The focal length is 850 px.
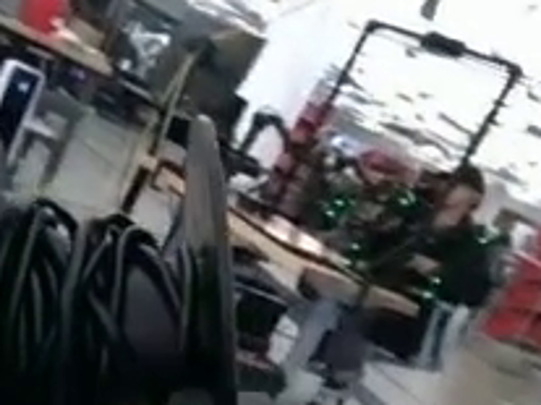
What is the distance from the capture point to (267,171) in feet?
12.33

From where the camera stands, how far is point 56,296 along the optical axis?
0.11 m

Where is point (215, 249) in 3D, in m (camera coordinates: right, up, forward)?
(-0.007, -0.006, 0.106)

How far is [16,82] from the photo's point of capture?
3195 millimetres

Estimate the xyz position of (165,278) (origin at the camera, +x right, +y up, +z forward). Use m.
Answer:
(-0.014, -0.010, 0.114)

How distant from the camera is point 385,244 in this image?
3.59m

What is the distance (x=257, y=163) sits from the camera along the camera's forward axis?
377.2cm

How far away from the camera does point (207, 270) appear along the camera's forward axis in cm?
10.7

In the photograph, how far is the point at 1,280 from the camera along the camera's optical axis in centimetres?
10.8

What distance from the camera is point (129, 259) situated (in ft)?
0.37

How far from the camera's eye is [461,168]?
12.143 ft
